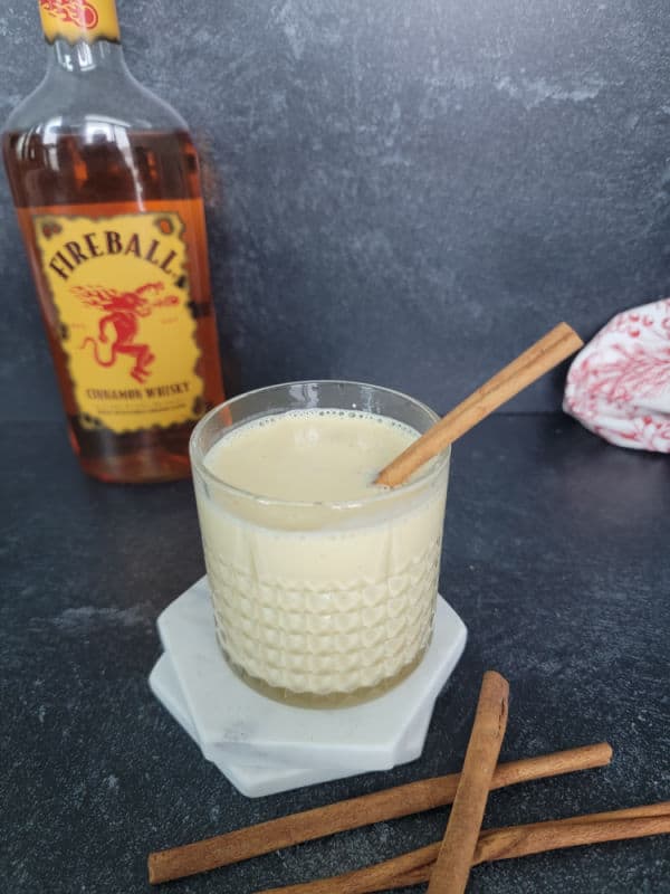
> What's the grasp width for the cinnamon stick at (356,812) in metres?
0.008
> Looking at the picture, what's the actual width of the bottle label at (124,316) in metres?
0.065
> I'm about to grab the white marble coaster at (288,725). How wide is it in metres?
0.085
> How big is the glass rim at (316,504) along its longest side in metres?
0.081
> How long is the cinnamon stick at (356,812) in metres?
0.147
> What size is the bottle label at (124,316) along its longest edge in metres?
0.102
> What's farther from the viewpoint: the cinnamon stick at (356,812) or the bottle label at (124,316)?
bottle label
